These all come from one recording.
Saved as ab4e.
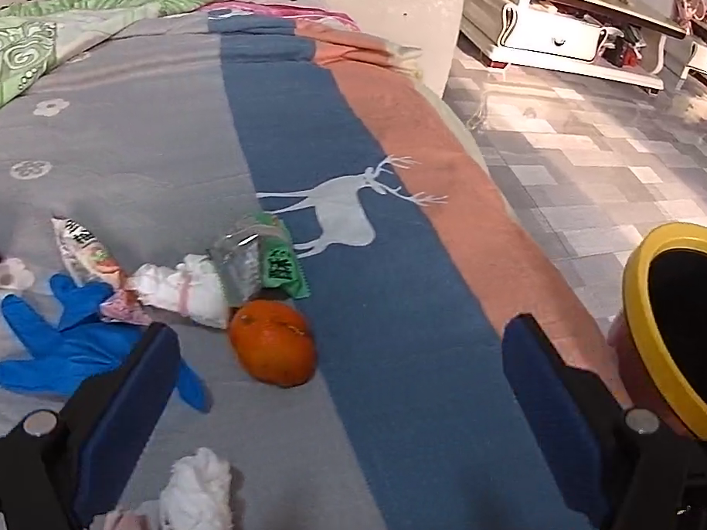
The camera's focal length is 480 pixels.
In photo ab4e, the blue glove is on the left.
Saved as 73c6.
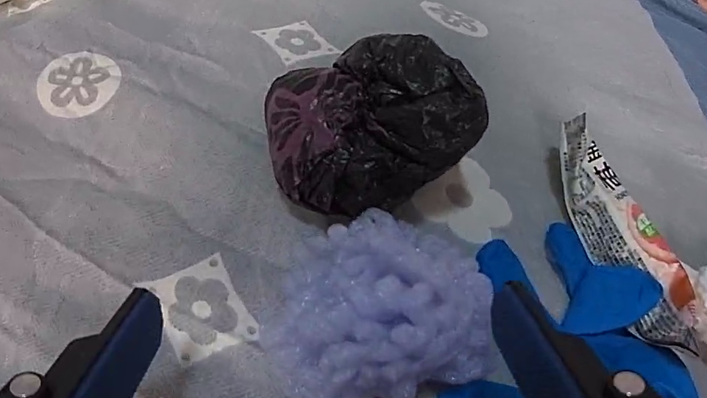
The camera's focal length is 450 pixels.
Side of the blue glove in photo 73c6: right.
